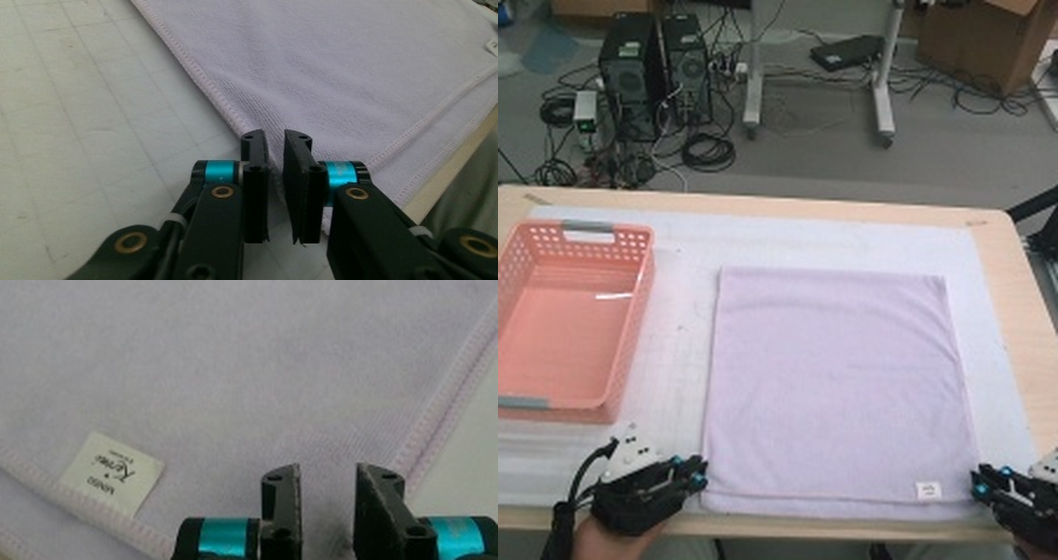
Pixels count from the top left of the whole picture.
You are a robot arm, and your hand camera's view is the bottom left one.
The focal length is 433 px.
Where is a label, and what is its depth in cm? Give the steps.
Location: (111, 473)
Endpoints: (96, 502), (128, 446)
Size in the image = sqrt((128 - 96)**2 + (502 - 446)**2) = 64 px
Physical size ~ 2.1 cm
Depth = focal length * physical size / size in the image = 433 * 2.1 / 64 = 14.2 cm
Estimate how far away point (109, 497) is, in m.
0.134
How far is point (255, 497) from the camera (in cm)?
11.6
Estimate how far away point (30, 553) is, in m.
0.127
